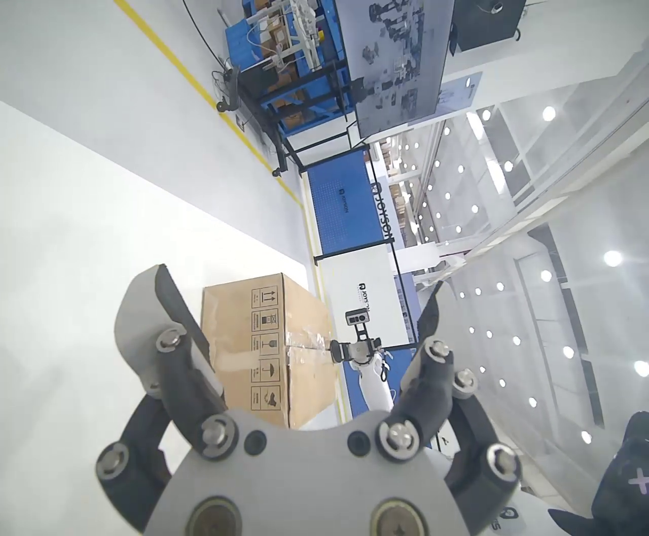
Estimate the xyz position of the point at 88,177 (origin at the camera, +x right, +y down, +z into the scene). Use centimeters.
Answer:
(-27.7, -11.9, 28.6)

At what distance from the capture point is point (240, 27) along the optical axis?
7.517ft

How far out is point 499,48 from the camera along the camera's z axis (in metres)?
2.33

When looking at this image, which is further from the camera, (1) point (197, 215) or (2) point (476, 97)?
(2) point (476, 97)

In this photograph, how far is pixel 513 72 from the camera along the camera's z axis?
245.8cm

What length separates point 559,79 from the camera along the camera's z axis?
8.228 ft

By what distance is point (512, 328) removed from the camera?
15.650 feet

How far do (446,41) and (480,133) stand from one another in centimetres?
343.3

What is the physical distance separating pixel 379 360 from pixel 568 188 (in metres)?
4.43

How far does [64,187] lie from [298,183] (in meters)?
3.59

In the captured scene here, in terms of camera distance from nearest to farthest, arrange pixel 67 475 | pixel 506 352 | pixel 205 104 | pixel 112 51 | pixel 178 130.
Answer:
pixel 67 475 < pixel 112 51 < pixel 178 130 < pixel 205 104 < pixel 506 352

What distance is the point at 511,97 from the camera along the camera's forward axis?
2.78 meters

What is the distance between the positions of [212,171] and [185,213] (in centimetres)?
138.9

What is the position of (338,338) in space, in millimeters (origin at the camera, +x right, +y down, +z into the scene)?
(396, 914, 3343)

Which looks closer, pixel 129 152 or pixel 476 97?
pixel 129 152

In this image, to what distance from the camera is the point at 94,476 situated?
228 mm

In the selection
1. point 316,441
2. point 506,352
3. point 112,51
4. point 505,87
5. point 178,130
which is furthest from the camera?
point 506,352

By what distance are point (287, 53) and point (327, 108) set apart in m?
0.79

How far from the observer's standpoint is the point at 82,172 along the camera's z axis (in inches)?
11.04

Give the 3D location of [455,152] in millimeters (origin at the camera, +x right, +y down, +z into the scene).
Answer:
(3129, -2588, 5087)

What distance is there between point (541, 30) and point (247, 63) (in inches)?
123.35

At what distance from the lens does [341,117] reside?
3.12 metres
